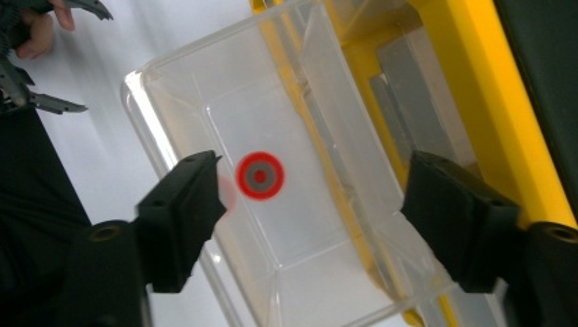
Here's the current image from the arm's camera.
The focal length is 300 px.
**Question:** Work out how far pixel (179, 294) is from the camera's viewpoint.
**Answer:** Estimated at 0.392m.

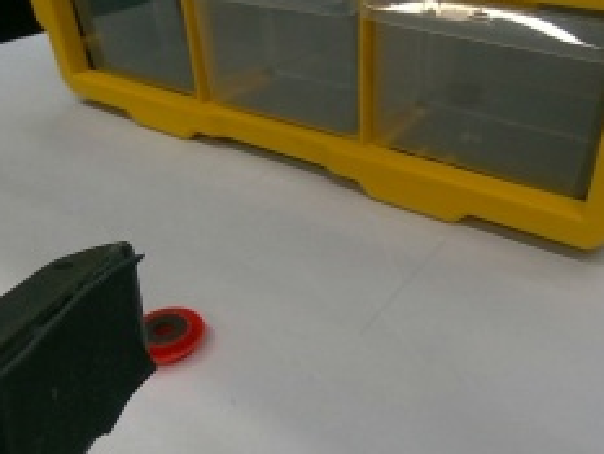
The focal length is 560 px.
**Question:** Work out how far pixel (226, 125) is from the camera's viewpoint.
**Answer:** Estimated at 0.352m.

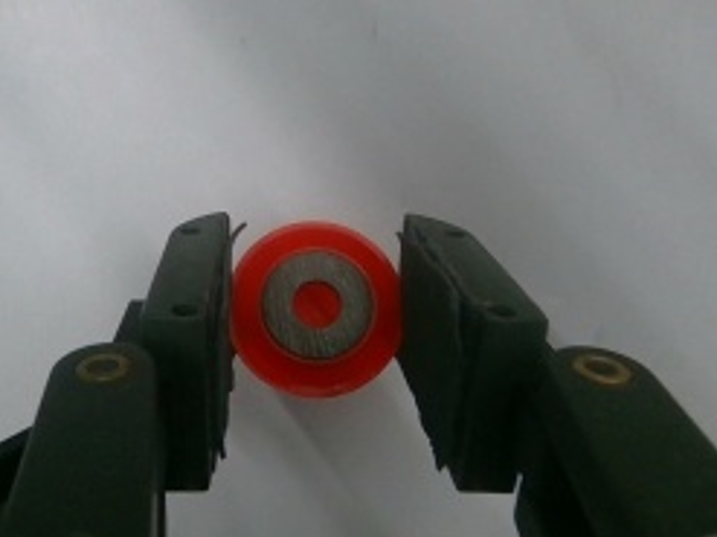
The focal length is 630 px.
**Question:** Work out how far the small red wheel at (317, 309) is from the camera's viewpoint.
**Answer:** Estimated at 0.093m.

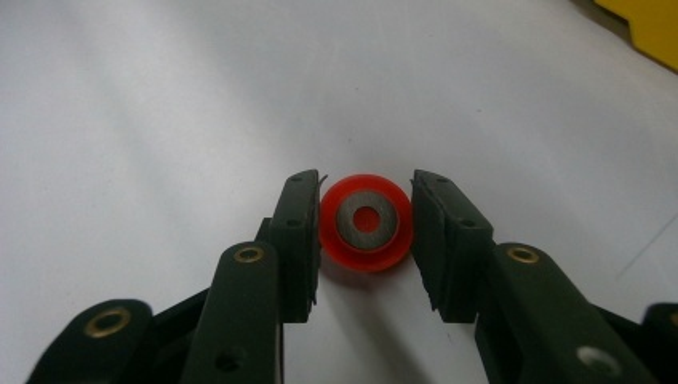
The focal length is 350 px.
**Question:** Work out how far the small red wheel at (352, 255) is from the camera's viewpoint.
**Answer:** Estimated at 0.093m.

